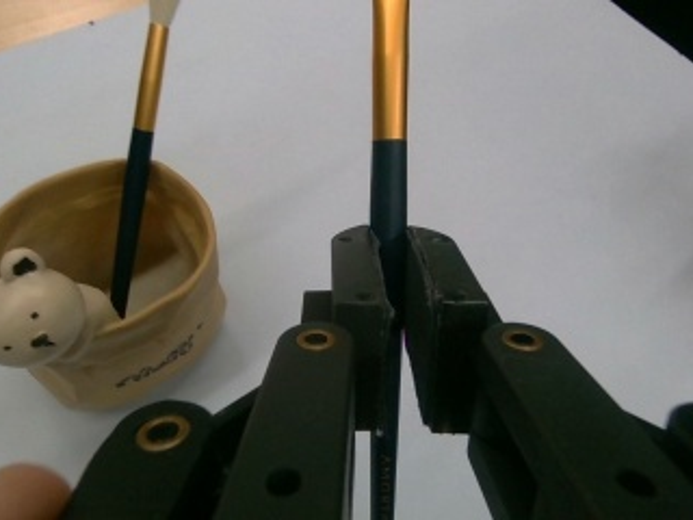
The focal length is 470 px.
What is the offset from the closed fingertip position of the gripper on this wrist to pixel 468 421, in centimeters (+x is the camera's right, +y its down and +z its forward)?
(1.3, 2.1, -3.1)

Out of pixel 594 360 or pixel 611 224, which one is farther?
pixel 611 224

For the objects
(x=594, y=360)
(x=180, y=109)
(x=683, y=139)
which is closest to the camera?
(x=594, y=360)

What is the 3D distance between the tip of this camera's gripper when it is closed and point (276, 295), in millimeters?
139

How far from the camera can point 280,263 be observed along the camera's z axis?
0.253 meters

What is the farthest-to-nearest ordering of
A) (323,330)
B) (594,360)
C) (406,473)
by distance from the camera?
(594,360) → (406,473) → (323,330)

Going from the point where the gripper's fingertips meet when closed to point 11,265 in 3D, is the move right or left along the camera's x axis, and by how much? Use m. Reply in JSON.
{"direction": "left", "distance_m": 0.096}

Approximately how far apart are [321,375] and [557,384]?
0.032 meters

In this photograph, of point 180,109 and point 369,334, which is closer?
point 369,334

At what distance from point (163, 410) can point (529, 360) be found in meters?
0.052

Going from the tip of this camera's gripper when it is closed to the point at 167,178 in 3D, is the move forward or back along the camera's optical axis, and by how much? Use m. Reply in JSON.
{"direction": "forward", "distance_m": 0.063}

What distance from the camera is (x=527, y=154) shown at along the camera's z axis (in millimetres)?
322

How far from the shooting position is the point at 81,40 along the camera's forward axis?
29.4 cm

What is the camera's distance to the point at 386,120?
3.53 inches

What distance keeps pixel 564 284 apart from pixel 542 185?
0.072 m

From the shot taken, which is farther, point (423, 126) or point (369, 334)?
point (423, 126)

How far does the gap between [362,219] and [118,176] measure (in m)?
0.138

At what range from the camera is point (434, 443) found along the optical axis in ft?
0.741

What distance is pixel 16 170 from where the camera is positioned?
0.812 ft

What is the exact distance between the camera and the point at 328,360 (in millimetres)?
69

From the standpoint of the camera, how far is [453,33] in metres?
0.365

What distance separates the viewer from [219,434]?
6.2 centimetres

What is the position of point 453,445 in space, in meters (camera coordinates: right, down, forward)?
(0.052, 0.090, 0.227)

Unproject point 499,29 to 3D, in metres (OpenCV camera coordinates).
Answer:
(0.123, -0.185, 0.377)

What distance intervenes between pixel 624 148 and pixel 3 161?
1.308 ft

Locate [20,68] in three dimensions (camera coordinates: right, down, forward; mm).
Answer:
(-195, -114, 276)

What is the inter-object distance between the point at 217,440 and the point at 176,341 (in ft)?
0.434
